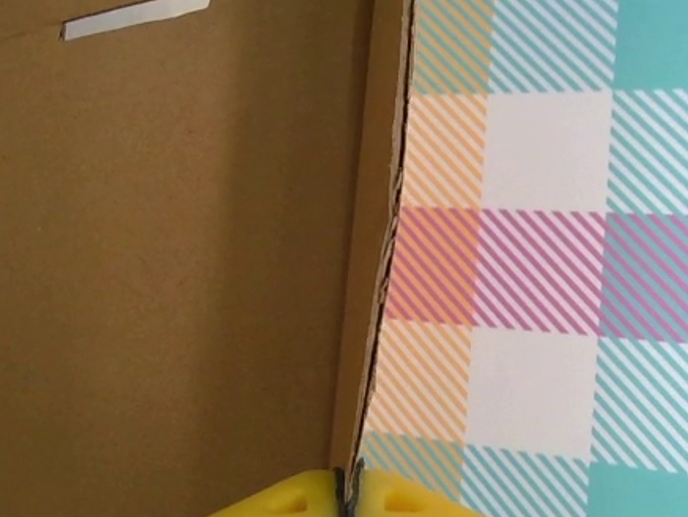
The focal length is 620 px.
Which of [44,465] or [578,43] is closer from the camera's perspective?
[44,465]

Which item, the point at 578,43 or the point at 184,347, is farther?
the point at 578,43

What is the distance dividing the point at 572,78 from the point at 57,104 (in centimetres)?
37.7

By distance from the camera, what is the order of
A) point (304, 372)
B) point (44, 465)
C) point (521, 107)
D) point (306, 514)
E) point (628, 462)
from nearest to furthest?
point (306, 514) < point (304, 372) < point (44, 465) < point (628, 462) < point (521, 107)

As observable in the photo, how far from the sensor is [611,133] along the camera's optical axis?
443 mm

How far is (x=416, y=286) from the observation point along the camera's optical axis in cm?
47.5

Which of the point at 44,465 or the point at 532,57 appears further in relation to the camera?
the point at 532,57

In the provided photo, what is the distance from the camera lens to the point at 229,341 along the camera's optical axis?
0.149 metres

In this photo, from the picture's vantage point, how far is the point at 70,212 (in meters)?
0.177

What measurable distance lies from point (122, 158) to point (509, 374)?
0.351 m

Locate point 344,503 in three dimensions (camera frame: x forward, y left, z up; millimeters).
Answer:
(77, 0, -31)

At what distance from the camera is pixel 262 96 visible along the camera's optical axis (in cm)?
15.8

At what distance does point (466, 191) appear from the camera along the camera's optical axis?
0.469m

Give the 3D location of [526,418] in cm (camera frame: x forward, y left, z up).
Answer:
(44.4, -13.2, -11.6)

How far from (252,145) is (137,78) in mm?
46

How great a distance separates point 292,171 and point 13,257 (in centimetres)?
9.4

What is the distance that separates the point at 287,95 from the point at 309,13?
2.1 centimetres

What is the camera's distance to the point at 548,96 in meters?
0.457

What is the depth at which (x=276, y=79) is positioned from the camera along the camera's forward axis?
0.516ft

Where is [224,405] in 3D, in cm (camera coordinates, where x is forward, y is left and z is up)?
(14.6, 2.8, -3.5)

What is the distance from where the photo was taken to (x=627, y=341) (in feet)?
1.408

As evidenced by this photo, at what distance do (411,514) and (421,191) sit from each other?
0.415m

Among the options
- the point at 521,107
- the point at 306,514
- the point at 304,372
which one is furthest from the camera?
the point at 521,107
